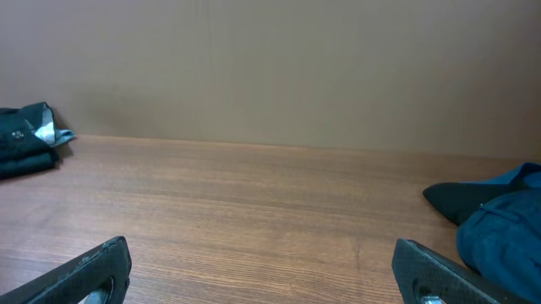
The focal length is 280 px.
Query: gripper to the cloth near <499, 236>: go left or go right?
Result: Right.
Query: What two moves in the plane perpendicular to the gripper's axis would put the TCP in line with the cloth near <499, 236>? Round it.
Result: 10 in to the right; 5 in down.
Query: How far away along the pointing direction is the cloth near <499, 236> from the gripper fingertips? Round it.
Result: Approximately 6 in.
